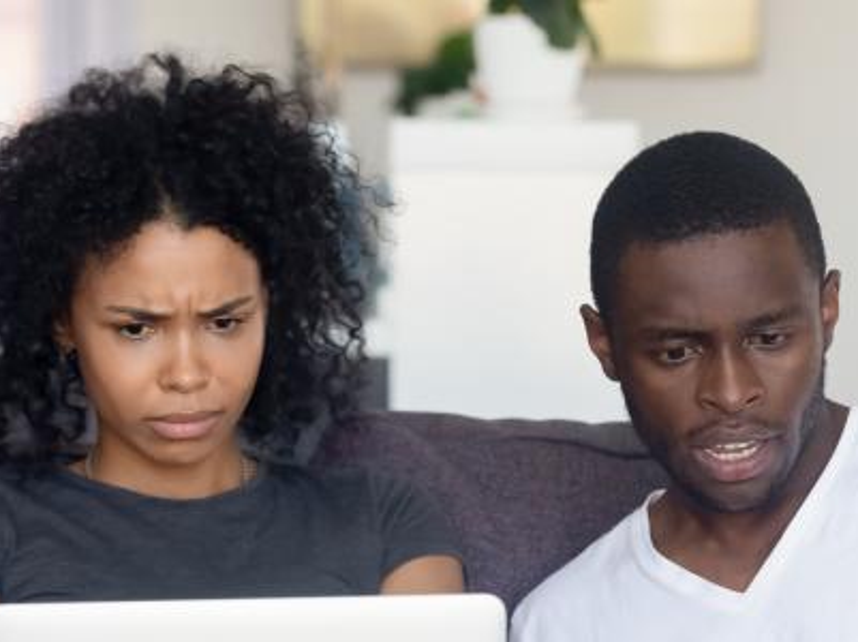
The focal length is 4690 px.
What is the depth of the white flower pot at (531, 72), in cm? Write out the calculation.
Edges: (474, 56), (588, 56)
Actual size ≈ 17.1 cm
Apparent size = 588 − 474 = 114 px
Distance from the camera = focal length × actual size / apparent size = 4690 × 17.1 / 114 = 703.5 cm
